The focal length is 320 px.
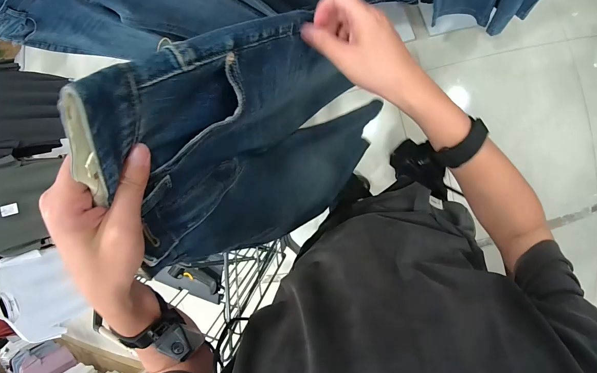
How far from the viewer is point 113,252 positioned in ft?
0.545

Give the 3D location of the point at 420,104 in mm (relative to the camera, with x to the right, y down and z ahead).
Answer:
(112, -75, 266)

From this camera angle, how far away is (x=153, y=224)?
22.5cm

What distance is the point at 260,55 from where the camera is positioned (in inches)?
9.35

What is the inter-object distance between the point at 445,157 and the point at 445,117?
0.147 ft

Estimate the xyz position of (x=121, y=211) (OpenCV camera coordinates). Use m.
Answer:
(-0.108, 0.016, 0.171)

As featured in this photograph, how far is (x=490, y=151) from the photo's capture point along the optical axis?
27.5cm

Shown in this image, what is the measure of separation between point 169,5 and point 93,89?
673 mm

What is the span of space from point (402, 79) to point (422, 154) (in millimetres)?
89

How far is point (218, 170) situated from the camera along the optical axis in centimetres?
30.5

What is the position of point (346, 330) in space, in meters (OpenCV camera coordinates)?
(0.041, 0.123, 0.246)

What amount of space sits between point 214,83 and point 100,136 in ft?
0.351

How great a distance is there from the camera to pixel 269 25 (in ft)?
0.765

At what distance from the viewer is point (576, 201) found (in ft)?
3.851

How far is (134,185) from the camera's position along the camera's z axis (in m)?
0.181

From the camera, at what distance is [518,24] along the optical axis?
1.115m
